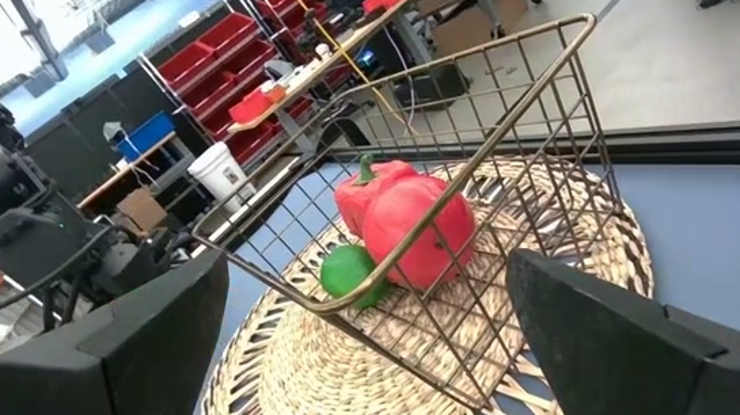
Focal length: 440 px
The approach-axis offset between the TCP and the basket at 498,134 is 4 inches.
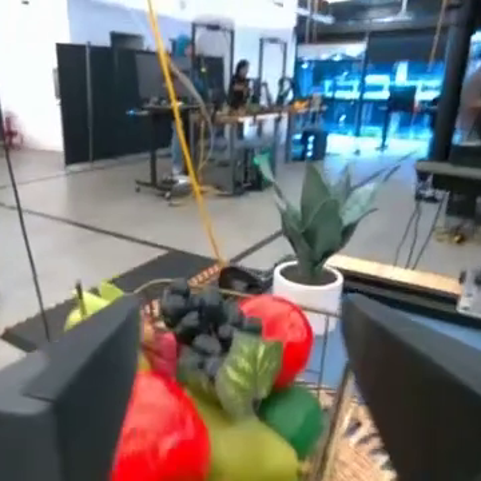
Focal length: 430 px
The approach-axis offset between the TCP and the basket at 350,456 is 8 inches.
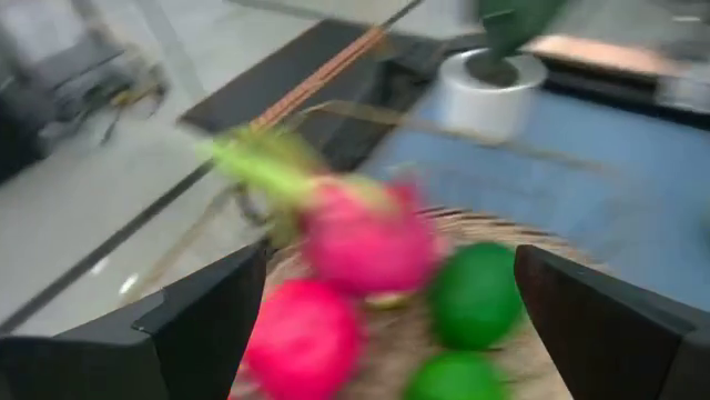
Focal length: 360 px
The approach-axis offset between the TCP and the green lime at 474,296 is 4 inches.
